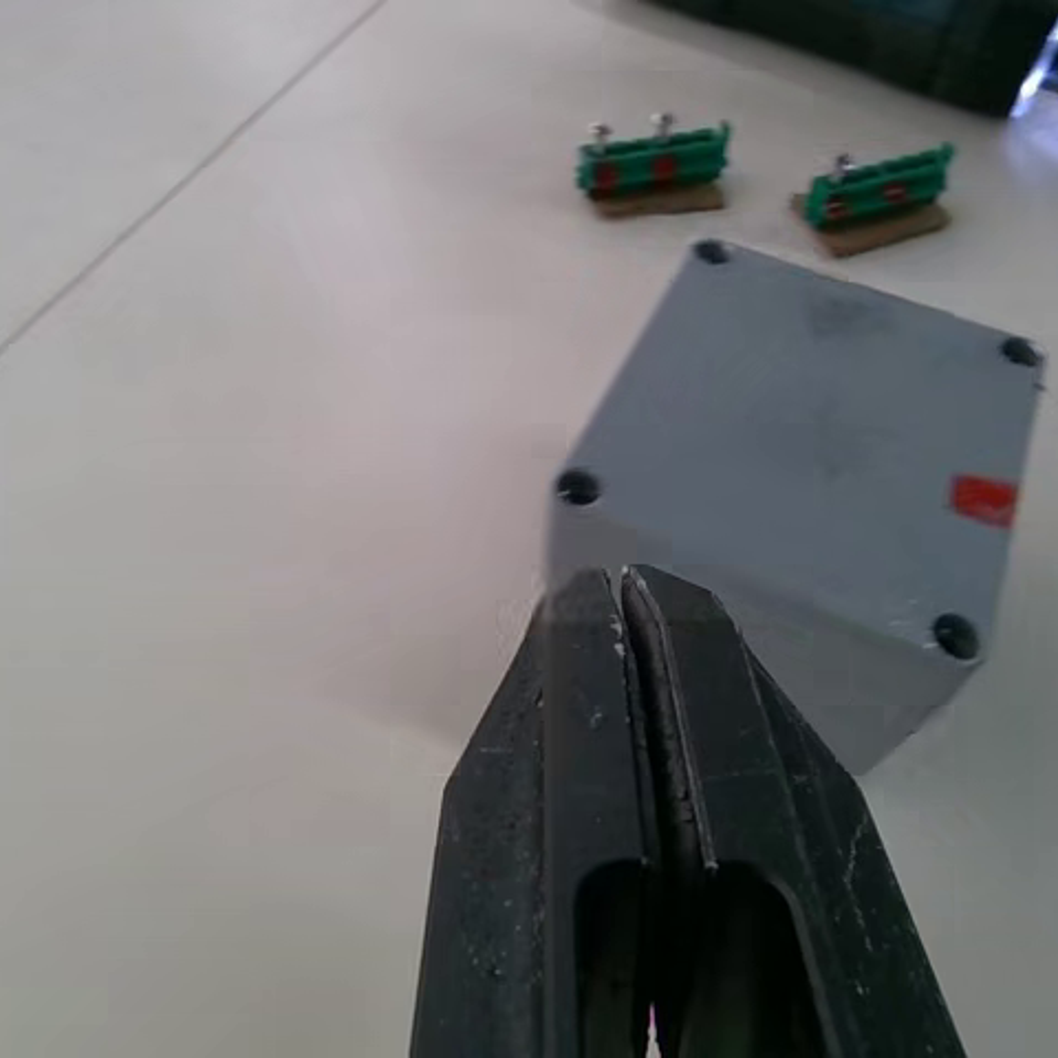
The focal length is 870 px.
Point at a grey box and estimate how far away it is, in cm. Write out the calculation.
Position in the image: (807, 439)
Endpoints: (621, 369), (997, 591)
Size in the image = √((997 − 621)² + (591 − 369)²) = 437 px
Physical size ≈ 6.8 cm
Depth = focal length × physical size / size in the image = 870 × 6.8 / 437 = 13.5 cm
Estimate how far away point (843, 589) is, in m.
0.124
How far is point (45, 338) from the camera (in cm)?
22.0
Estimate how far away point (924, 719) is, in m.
0.123
